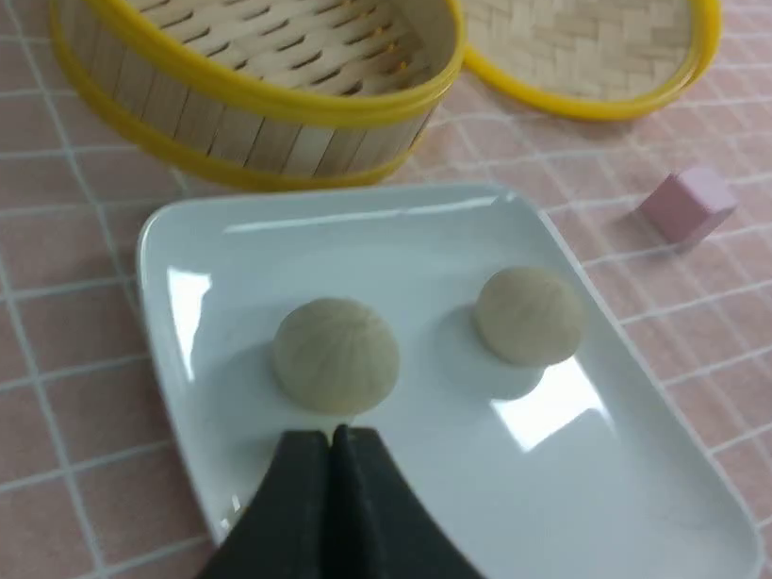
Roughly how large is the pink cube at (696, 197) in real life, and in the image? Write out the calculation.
Actual size ≈ 5.0 cm
Opposite edges: (661, 233), (718, 176)
Apparent size = sqrt((718 - 661)^2 + (233 - 176)^2) = 81 px
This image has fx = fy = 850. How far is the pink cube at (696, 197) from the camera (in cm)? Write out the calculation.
Depth = focal length * actual size / apparent size = 850 * 5.0 / 81 = 52.5 cm
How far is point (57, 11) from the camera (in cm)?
43.3
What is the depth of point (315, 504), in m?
0.092
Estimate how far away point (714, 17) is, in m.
0.583
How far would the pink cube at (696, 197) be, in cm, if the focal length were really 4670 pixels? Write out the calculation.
Depth = focal length * actual size / apparent size = 4670 * 5.0 / 81 = 288.3 cm
